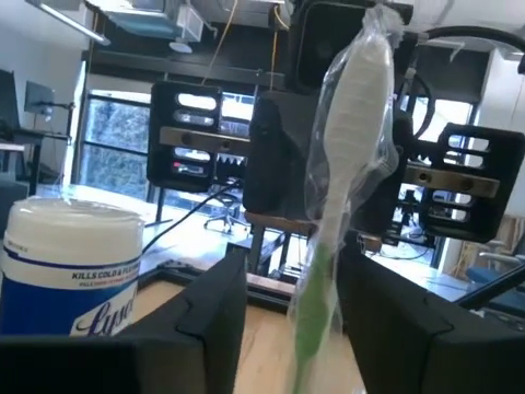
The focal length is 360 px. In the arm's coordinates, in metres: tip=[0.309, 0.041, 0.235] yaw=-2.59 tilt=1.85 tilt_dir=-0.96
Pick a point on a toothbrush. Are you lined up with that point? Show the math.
Toothbrush: at (340, 174)
Where the gripper would land, going straight down: (295, 262)
Gap right in the image ≈ 0.006 m
Gap up in the image ≈ -0.009 m, ignoring height (the point only appears above the landing spot because of the viewpoint)
Image right, in the arm's axes = (cos(yaw), sin(yaw)) = (cos(-2.59), sin(-2.59)) = (-0.852, -0.524)
Image up, in the arm's axes = (-sin(yaw), cos(yaw)) = (0.524, -0.852)
Move = gap right · image right + gap up · image up = 0.006 · (-0.852, -0.524) + (-0.009) · (0.524, -0.852) = (-0.010, 0.005) m
New position = tip + move = (0.309, 0.041) + (-0.010, 0.005) = (0.299, 0.046) m
Distance to move = √((-0.010)² + 0.005²) = 0.011 m
Lined up (within 0.02 m)? 0.011 < 0.02, so yes
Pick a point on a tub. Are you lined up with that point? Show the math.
Tub: at (69, 273)
Where the gripper would land, going straight down: (295, 262)
Gap right in the image ≈ -0.143 m
Gap up in the image ≈ 0.150 m, ignoring height (the point only appears below the landing spot because of the viewpoint)
Image right, in the arm's axes = (cos(yaw), sin(yaw)) = (cos(-2.59), sin(-2.59)) = (-0.852, -0.524)
Image up, in the arm's axes = (-sin(yaw), cos(yaw)) = (0.524, -0.852)
Move = gap right · image right + gap up · image up = -0.143 · (-0.852, -0.524) + 0.150 · (0.524, -0.852) = (0.200, -0.053) m
New position = tip + move = (0.309, 0.041) + (0.200, -0.053) = (0.509, -0.012) m
Distance to move = √(0.200² + (-0.053)²) = 0.207 m
Lined up (within 0.02 m)? 0.207 ≥ 0.02, so no
